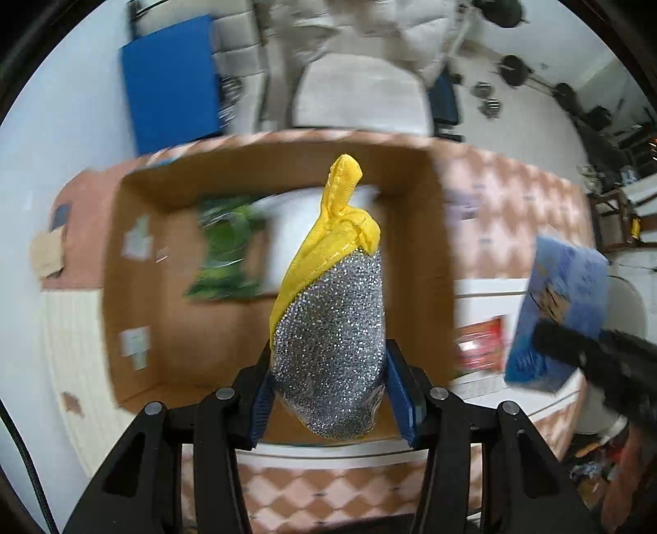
Need depth of the spot at pixel 421,351 from the camera. Report lengths in cm. Spell it out.

Twenty-two centimetres

Need depth of the spot at pixel 504,438 from the camera. Report lengths in cm. Spell it out.

Five centimetres

Need depth of the spot at pixel 265,86 from the camera. Report lengths in cm. Spell it out.

Sixty-four centimetres

Need depth of the spot at pixel 396,108 from the camera. Report lengths in cm. Spell it out.

Sixty-two centimetres

Need depth of the spot at pixel 457,326 from the camera. Report lengths in cm. Spell it out.

Seventeen centimetres

